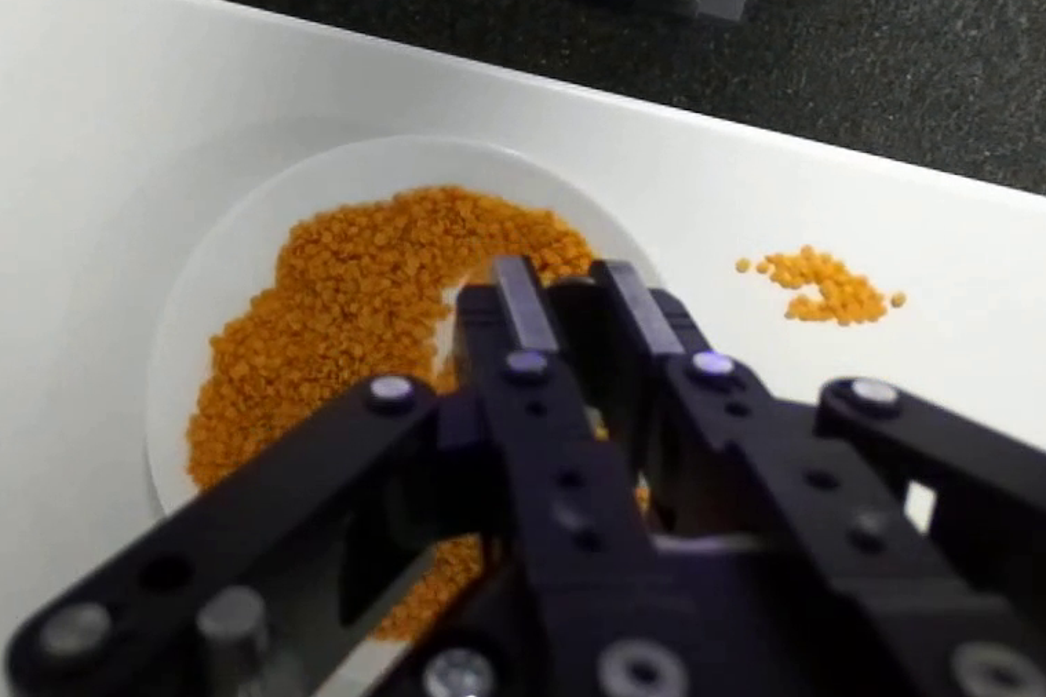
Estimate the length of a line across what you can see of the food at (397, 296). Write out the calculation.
Actual span ~ 13.1 cm
Opposite edges: (212, 372), (569, 226)
Span in pixels = sqrt((569 - 212)**2 + (372 - 226)**2) = 386 px
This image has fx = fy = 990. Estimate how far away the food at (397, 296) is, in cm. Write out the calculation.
Depth = focal length * actual span / span in pixels = 990 * 13.1 / 386 = 33.6 cm
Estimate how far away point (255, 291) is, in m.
0.343
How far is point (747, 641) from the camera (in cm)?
8.5
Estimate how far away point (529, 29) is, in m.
1.208
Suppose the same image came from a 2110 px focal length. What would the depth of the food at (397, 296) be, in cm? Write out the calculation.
Depth = focal length * actual span / span in pixels = 2110 * 13.1 / 386 = 71.6 cm
